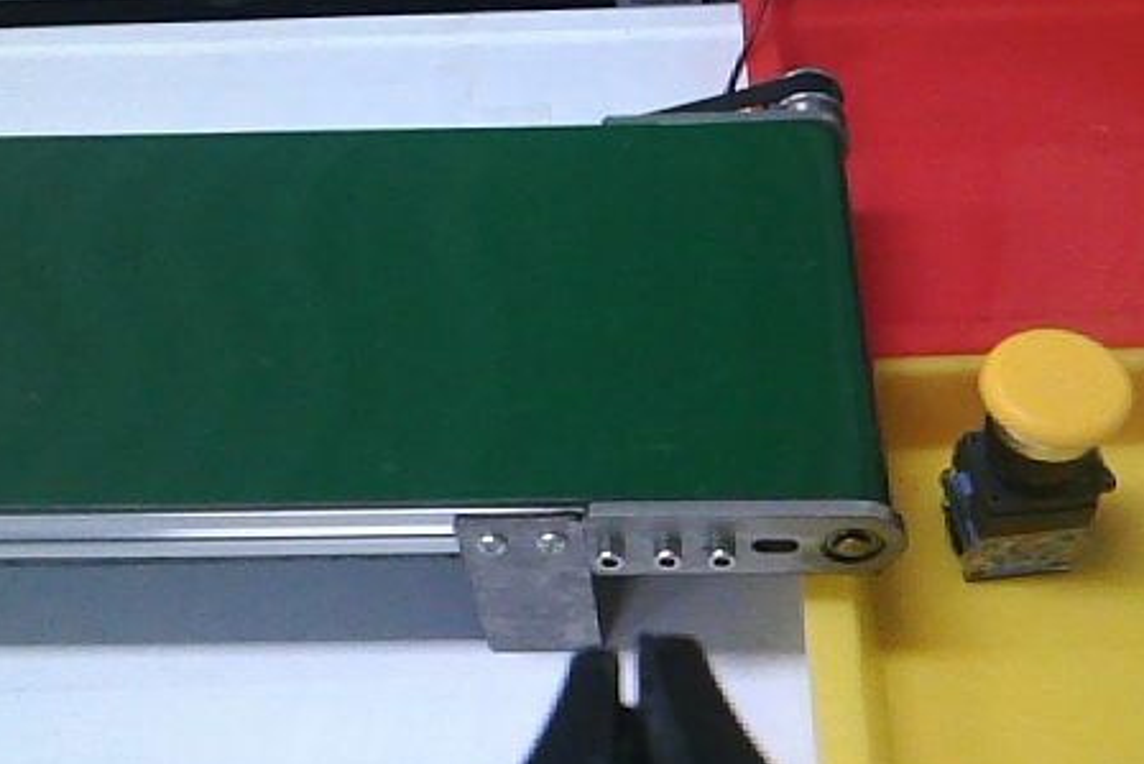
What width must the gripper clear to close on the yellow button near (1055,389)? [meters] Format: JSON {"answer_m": 0.04}
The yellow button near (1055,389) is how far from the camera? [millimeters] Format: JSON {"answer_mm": 322}
